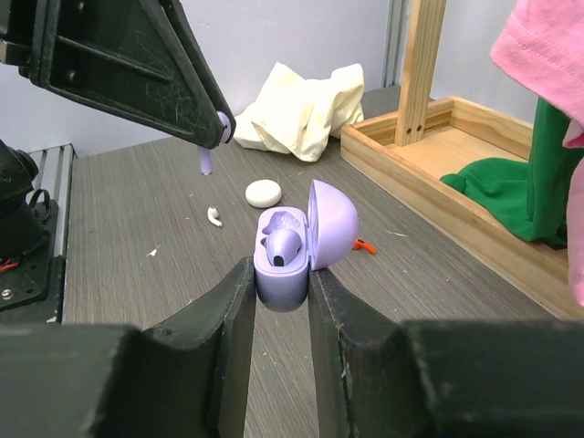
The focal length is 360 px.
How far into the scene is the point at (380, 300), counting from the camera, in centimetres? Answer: About 35.4 centimeters.
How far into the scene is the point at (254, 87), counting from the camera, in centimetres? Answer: About 75.8 centimeters.
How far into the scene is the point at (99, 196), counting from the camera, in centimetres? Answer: About 53.1 centimeters.
